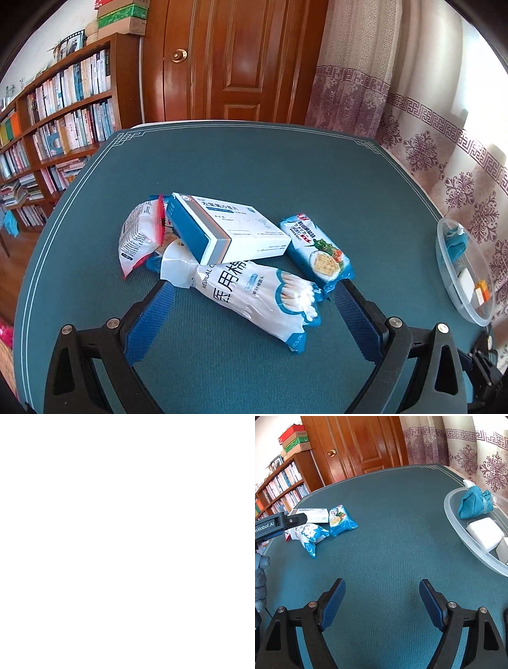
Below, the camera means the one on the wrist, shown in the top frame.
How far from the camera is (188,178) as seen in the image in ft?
0.885

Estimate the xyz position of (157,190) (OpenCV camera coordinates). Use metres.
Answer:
(-0.137, -0.045, 0.246)

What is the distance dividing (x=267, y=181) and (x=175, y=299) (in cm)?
20.3

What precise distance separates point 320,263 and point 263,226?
6.4cm

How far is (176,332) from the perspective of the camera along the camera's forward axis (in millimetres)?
136

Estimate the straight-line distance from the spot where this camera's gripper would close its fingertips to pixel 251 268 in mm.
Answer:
11

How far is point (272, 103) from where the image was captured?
0.835m

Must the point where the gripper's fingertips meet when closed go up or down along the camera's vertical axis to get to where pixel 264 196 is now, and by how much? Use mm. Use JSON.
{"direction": "up", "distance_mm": 72}

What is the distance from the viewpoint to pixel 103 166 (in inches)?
10.94

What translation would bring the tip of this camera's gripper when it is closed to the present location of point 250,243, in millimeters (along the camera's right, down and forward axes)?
(-3, -20, 12)

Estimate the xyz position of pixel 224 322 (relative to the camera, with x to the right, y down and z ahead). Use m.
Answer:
(-0.026, 0.083, 0.149)

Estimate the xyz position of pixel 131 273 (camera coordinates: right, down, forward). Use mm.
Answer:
(-124, 50, 164)

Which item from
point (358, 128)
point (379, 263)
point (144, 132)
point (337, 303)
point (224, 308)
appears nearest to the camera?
point (337, 303)

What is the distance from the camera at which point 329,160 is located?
358 mm

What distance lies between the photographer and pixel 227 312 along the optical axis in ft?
0.511

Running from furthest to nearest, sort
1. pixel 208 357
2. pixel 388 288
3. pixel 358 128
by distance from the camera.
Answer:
pixel 358 128
pixel 388 288
pixel 208 357

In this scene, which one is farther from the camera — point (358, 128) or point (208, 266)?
point (358, 128)

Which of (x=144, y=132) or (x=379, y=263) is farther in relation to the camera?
(x=144, y=132)

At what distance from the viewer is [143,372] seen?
105 mm

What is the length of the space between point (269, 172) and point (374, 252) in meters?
0.195

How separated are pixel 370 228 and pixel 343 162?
179 mm

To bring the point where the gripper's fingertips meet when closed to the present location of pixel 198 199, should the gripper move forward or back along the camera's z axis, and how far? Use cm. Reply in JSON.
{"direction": "forward", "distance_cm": 2.2}

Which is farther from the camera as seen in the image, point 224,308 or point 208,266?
point 224,308

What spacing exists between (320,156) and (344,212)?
6.17 inches

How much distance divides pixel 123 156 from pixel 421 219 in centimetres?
59.5

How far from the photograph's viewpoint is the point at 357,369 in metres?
0.123

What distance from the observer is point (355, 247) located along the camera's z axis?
0.721ft
